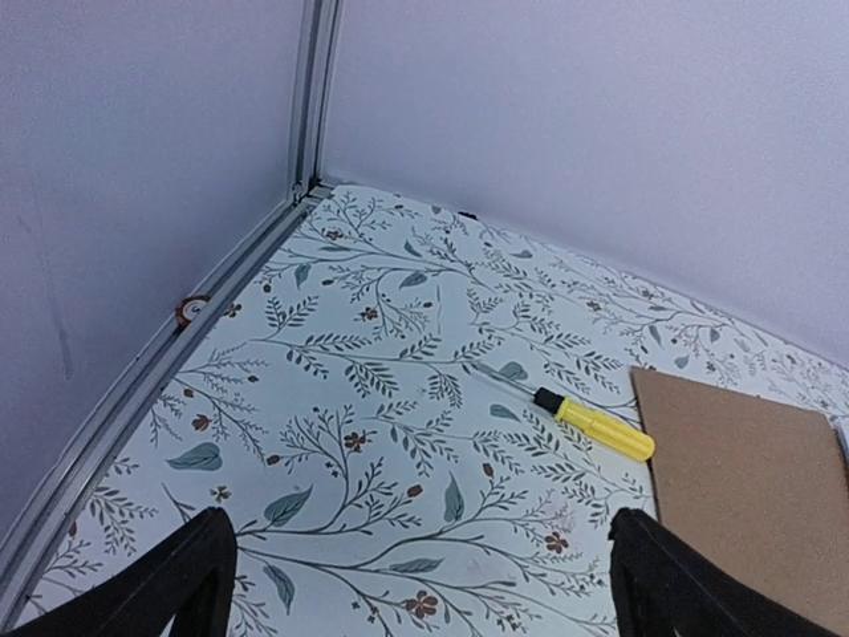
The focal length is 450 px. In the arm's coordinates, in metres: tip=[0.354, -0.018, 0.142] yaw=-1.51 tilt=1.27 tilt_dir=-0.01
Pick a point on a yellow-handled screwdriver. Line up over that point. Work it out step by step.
Yellow-handled screwdriver: pixel (612, 431)
Where the gripper would land: (358, 620)
Gap right in the image ≈ 0.167 m
Gap up in the image ≈ 0.125 m
Image right, in the arm's axes = (cos(yaw), sin(yaw)) = (cos(-1.51), sin(-1.51)) = (0.061, -0.998)
Image up, in the arm's axes = (-sin(yaw), cos(yaw)) = (0.998, 0.061)
Move = gap right · image right + gap up · image up = 0.167 · (0.061, -0.998) + 0.125 · (0.998, 0.061) = (0.135, -0.159) m
Goal = tip + move = (0.354, -0.018) + (0.135, -0.159) = (0.489, -0.177) m
Length of the move = √(0.135² + (-0.159)²) = 0.209 m
Already lined up (within 0.02 m)? 0.209 ≥ 0.02, so no
